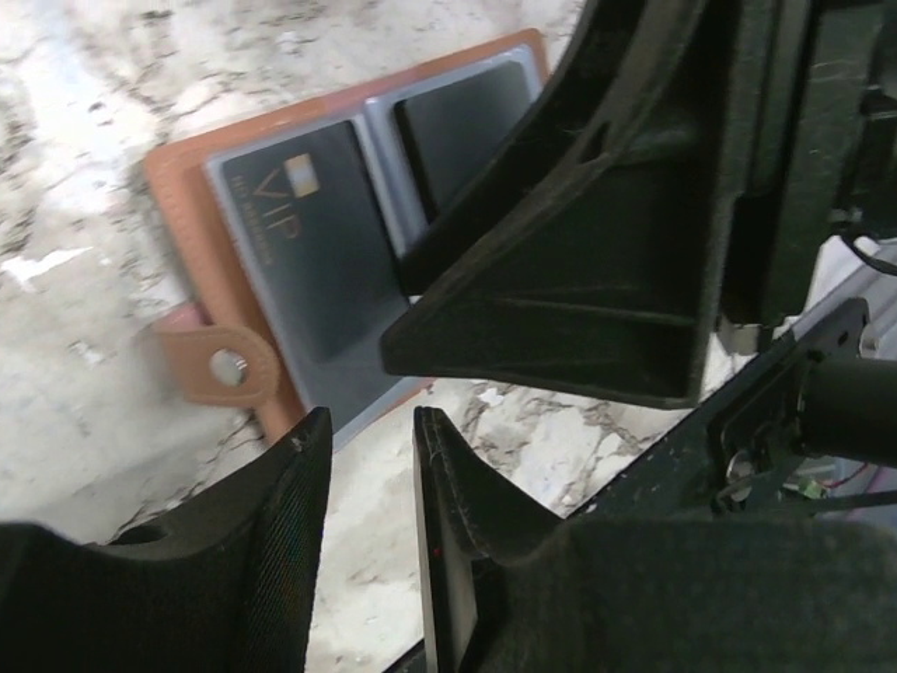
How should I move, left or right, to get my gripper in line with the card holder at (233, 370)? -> left
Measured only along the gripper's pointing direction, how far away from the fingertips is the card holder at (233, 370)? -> 0.7 inches
